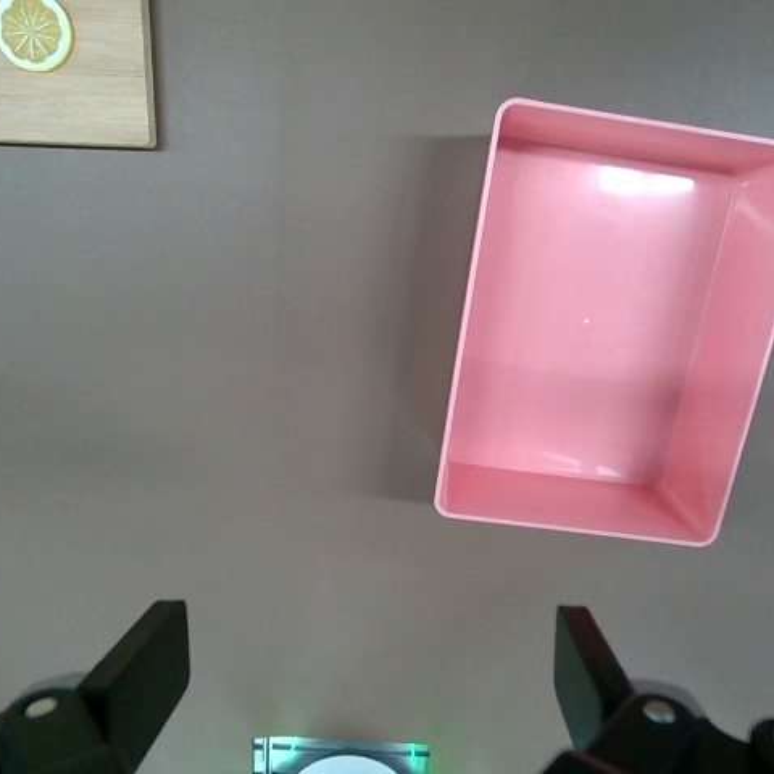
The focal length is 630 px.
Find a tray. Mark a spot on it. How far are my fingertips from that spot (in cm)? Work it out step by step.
Where the fingertips would meet: pixel (377, 616), depth: about 16.4 cm
Tray: pixel (637, 241), depth: about 55.4 cm
Forward = object depth - fingertip depth = 55.4 - 16.4 = 39.0 cm
Right of the fingertips: about 20.6 cm
Down from the fingertips: about -19.2 cm
Distance = sqrt(forward^2 + right^2 + down^2) = sqrt(39.0^2 + 20.6^2 + (-19.2)^2) = 48.1 cm
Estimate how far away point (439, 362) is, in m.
0.58
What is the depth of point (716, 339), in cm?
54.9
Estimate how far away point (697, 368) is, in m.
0.57
